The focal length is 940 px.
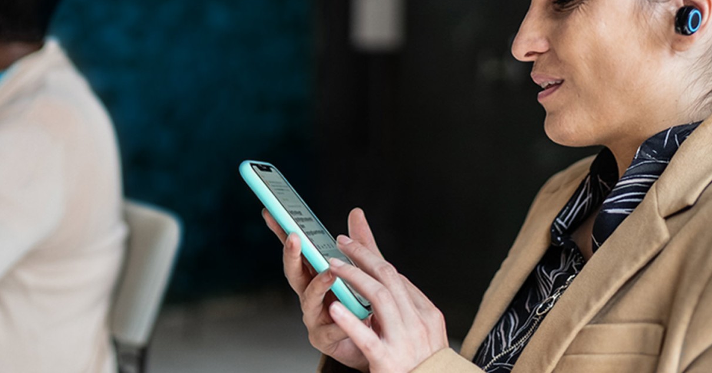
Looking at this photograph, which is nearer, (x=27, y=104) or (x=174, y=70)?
(x=27, y=104)

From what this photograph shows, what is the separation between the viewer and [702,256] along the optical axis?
0.77 metres

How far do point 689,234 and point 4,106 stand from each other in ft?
3.94

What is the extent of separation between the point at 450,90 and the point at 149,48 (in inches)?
50.3

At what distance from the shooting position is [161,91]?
3995 mm

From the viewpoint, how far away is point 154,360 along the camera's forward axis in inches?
143

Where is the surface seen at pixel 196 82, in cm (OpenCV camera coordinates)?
(-70, -46, 411)

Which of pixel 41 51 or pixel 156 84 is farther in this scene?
pixel 156 84

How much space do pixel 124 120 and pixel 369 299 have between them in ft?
10.6

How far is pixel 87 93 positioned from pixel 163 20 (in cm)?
236

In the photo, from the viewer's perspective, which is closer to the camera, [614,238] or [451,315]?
[614,238]

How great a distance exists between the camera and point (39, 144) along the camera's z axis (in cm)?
150

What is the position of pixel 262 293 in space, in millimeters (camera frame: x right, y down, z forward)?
(-446, 509, 4470)

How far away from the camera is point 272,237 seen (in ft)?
14.8

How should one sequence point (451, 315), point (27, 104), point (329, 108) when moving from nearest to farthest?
point (27, 104) → point (451, 315) → point (329, 108)

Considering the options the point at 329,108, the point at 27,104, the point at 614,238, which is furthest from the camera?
the point at 329,108

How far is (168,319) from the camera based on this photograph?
4102 millimetres

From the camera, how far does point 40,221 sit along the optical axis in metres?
1.47

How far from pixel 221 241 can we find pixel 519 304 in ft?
10.9

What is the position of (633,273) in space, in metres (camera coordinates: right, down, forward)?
(0.24, 0.08, 0.83)

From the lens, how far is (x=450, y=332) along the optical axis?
12.4ft

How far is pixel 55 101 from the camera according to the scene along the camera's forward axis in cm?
157

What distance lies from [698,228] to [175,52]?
344 centimetres
